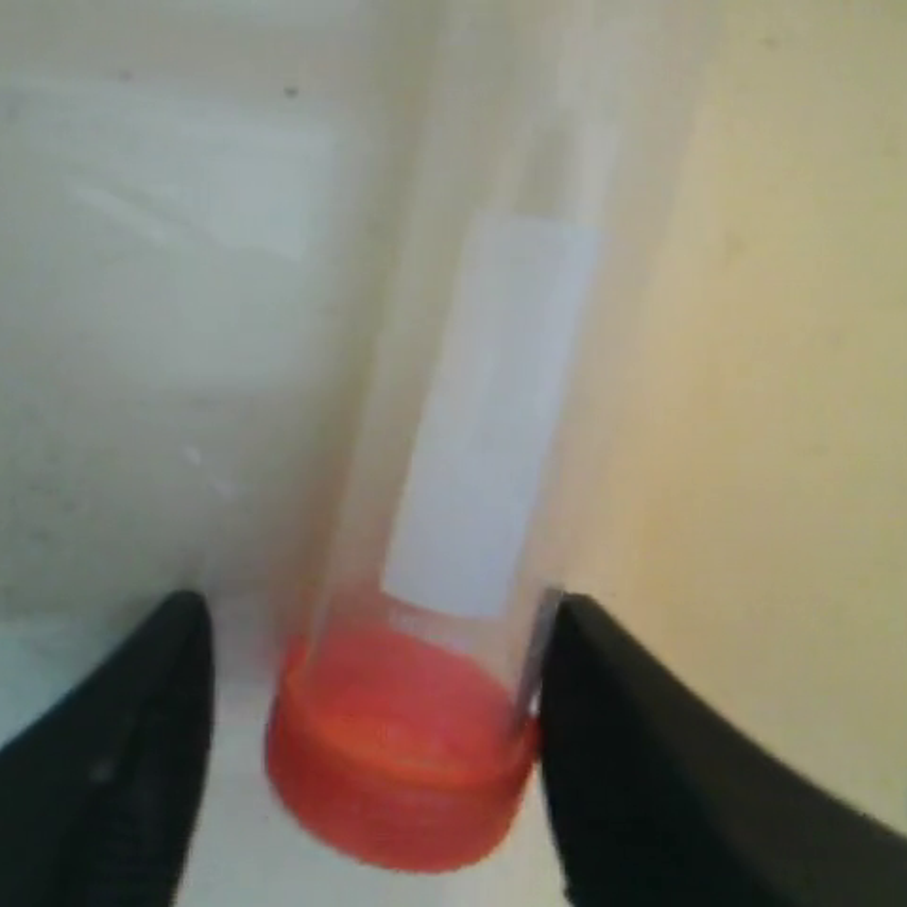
Q: Find: distance between gripper tips and the orange-red cap near (399, 775).
A: around 2.2 cm
